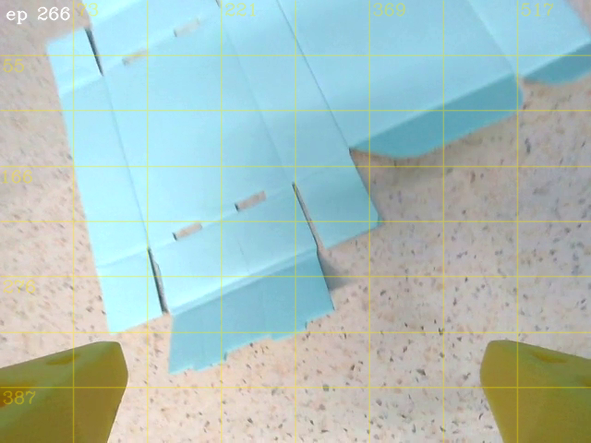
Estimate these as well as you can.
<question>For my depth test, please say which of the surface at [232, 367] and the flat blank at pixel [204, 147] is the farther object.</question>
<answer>The flat blank at pixel [204, 147].</answer>
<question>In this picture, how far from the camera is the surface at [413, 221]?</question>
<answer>Approximately 19.9 centimeters.</answer>
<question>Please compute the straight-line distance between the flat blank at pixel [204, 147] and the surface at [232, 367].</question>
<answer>Approximately 13.9 centimeters.</answer>
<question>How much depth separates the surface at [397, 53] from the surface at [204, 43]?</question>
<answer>Approximately 3.6 centimeters.</answer>
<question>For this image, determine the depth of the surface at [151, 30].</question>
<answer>Approximately 26.9 centimeters.</answer>
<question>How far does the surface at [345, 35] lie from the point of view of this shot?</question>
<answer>Approximately 23.0 centimeters.</answer>
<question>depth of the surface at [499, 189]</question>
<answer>Approximately 19.2 centimeters.</answer>
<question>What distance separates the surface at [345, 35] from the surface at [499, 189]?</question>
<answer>Approximately 13.3 centimeters.</answer>
